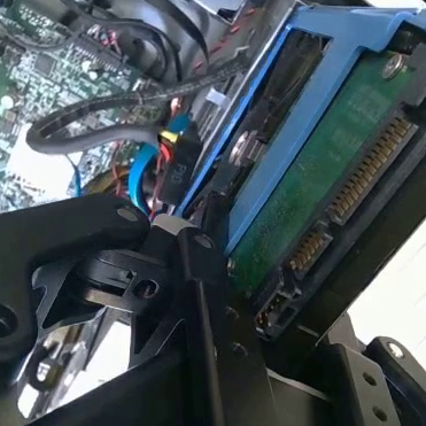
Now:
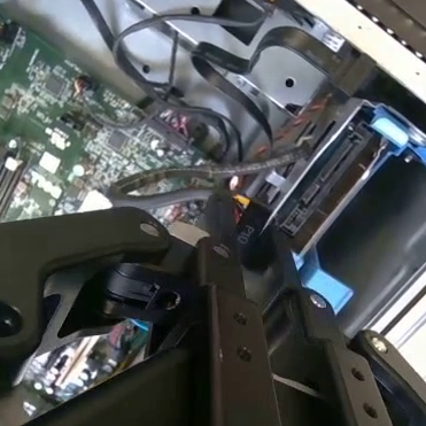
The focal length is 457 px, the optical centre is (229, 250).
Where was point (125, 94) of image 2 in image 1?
[44, 9]
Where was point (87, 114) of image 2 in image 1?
[5, 35]
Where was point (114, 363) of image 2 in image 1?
hidden
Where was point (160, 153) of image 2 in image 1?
[93, 76]
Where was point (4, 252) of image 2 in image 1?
on the gripper
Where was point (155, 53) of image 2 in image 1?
out of view
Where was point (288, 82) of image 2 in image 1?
out of view
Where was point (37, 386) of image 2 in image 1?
hidden
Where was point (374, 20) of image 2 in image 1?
out of view
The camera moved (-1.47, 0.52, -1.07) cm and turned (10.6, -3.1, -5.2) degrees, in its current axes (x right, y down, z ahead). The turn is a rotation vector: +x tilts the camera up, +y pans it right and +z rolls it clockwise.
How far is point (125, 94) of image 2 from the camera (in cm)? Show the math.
Match in image 1: (44, 9)
Lens distortion: small
Without the rotation = (44, 9) rotated by (-10.6, 3.1, 5.2) degrees = (102, 99)
Parallax in x = 102 − 125 = -23 px
Pixels from centre = 102 − 229 = -127 px
Depth = (focal length × move right − pixels from centre × move ahead) ÷ parallax = (457 × (-1.47) − (-127) × (-1.07)) ÷ (-23) = (-671.79 − 135.89) ÷ (-23) = -807.68 ÷ (-23) = 35.1 cm
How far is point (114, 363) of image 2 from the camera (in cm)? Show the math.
Match in image 1: hidden, so can't triangulate
Estimated depth ≈ 40.3 cm
